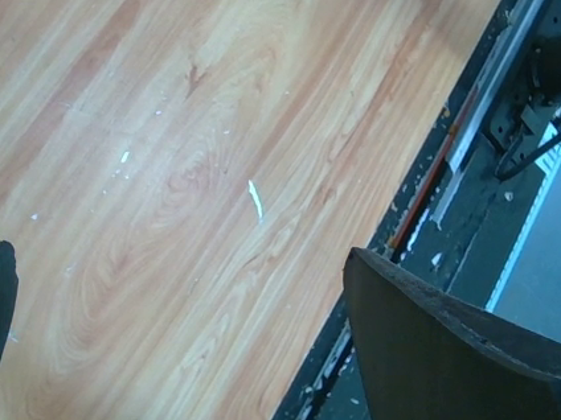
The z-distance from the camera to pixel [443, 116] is 54.0 centimeters.
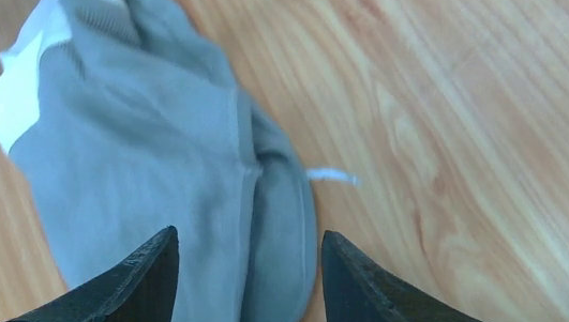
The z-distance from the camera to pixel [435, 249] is 16.2 centimeters.
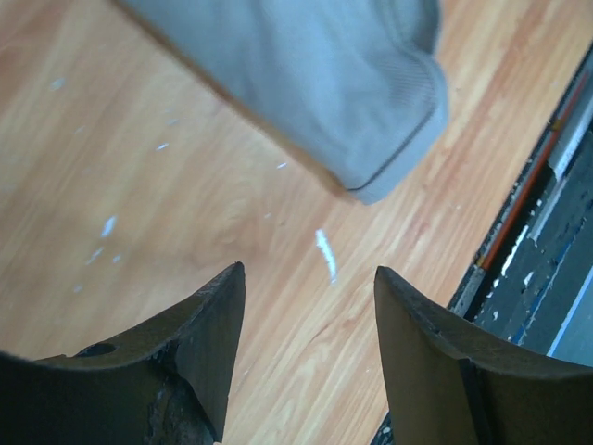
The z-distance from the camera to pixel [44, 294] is 15.6 centimeters.
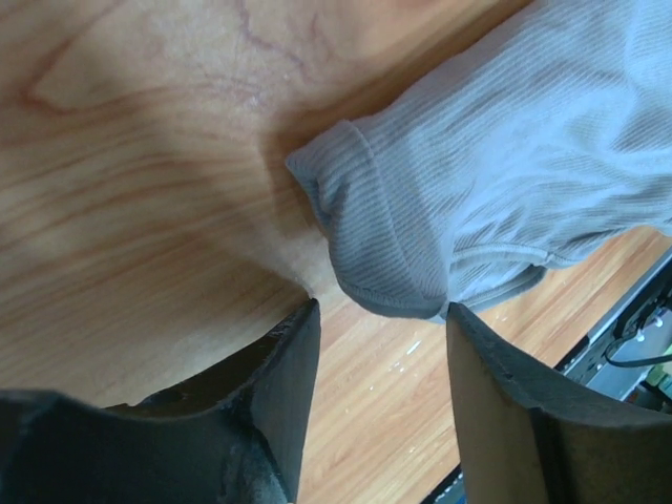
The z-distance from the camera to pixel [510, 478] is 7.0 centimeters.
